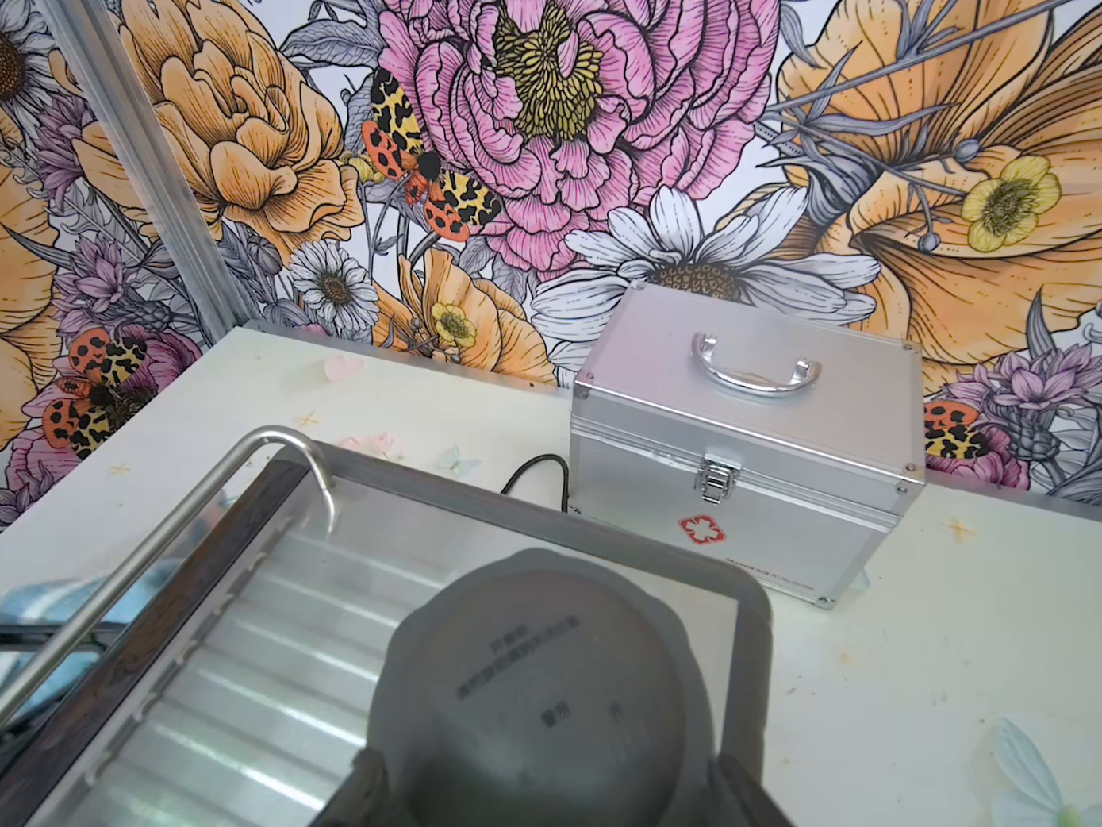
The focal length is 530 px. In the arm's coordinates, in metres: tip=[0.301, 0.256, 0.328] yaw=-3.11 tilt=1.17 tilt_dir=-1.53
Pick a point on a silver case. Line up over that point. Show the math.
Silver case: pixel (818, 448)
Where the gripper would land: (551, 777)
Gap right in the image: about 0.188 m
Gap up in the image: about 0.238 m
Image right, in the arm's axes = (cos(yaw), sin(yaw)) = (cos(-3.11), sin(-3.11)) = (-1.000, -0.032)
Image up, in the arm's axes = (-sin(yaw), cos(yaw)) = (0.032, -1.000)
Move = gap right * image right + gap up * image up = 0.188 * (-1.000, -0.032) + 0.238 * (0.032, -1.000) = (-0.180, -0.244) m
Target = tip + move = (0.301, 0.256) + (-0.180, -0.244) = (0.121, 0.012) m
Distance to move = sqrt((-0.180)^2 + (-0.244)^2) = 0.303 m
Lined up before the move (within 0.02 m)? 0.303 >= 0.02, so no
